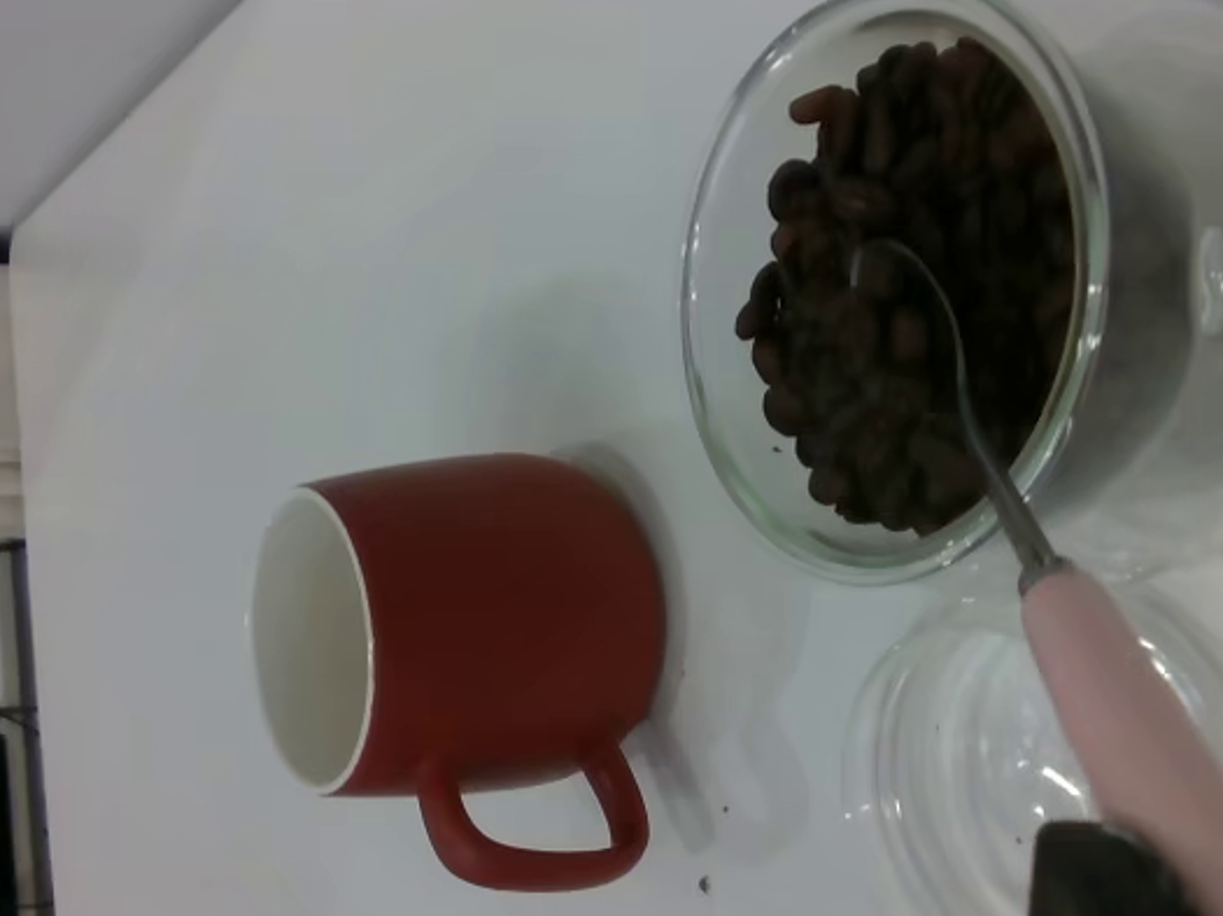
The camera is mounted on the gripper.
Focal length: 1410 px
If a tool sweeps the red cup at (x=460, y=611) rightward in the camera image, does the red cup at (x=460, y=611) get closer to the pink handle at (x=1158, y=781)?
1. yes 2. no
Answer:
1. yes
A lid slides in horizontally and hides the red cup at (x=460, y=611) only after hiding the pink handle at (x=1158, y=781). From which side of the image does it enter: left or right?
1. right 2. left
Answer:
1. right
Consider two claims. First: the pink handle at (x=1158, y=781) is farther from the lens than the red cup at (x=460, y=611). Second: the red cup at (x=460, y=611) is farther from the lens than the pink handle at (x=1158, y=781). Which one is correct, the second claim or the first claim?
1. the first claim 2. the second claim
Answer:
2. the second claim
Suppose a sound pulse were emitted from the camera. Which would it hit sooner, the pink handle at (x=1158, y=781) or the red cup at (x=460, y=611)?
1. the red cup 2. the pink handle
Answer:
2. the pink handle
